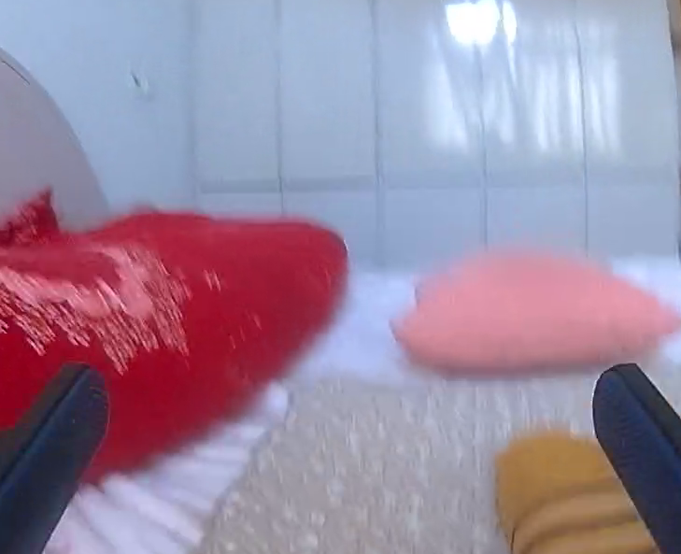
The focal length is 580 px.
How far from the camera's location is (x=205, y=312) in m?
0.648

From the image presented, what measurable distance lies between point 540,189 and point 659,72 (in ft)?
2.367

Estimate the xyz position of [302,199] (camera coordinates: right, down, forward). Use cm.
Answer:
(-16.4, -32.9, 243.4)

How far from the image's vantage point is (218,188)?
2517 millimetres

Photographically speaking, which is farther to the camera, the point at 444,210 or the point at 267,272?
the point at 444,210

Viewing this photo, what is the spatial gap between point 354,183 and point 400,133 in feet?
0.931

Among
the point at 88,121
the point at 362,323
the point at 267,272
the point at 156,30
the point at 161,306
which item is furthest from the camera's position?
the point at 156,30

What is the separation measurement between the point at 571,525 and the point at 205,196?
2.375 meters

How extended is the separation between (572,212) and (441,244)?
556 millimetres

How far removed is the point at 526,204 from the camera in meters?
2.219

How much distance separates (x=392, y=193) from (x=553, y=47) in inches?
35.51

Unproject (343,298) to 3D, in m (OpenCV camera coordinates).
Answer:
(0.006, 0.050, 1.342)

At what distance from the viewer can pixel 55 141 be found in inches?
60.91

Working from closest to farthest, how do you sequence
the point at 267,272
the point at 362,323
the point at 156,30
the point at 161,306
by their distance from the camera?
the point at 161,306 < the point at 267,272 < the point at 362,323 < the point at 156,30

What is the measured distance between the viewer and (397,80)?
2.234 meters

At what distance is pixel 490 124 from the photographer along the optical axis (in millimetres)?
2188

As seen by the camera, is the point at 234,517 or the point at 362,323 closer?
the point at 234,517

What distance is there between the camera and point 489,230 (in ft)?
7.446

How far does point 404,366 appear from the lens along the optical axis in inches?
34.77

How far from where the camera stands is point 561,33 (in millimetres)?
2041

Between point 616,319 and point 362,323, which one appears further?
point 362,323

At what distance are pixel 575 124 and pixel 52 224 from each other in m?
1.933

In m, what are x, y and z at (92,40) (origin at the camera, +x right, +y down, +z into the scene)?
(-0.865, -0.788, 1.727)
